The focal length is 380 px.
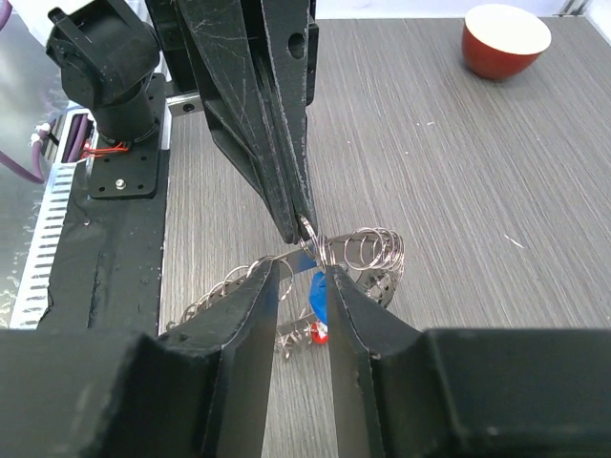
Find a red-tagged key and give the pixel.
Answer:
[320, 332]

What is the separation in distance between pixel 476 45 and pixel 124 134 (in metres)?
0.459

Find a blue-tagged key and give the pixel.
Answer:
(314, 291)

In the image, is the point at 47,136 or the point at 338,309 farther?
the point at 47,136

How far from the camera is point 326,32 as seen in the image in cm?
57.6

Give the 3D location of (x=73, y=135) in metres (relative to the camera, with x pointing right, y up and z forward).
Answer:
(-0.279, 0.111, 0.444)

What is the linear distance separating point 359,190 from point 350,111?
0.129m

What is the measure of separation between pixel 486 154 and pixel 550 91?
0.184m

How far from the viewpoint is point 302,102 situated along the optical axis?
153 mm

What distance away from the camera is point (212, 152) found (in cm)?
44.2

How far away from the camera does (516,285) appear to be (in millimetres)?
379

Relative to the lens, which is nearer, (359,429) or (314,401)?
(359,429)

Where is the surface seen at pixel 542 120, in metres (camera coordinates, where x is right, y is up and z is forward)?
(0.324, 0.148, 0.509)

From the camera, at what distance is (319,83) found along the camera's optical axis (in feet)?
1.690

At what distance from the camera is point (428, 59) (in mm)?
559

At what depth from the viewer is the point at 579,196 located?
445 millimetres

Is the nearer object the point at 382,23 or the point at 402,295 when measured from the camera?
the point at 402,295

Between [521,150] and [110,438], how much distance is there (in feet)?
1.793

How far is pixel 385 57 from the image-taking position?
1.821 feet
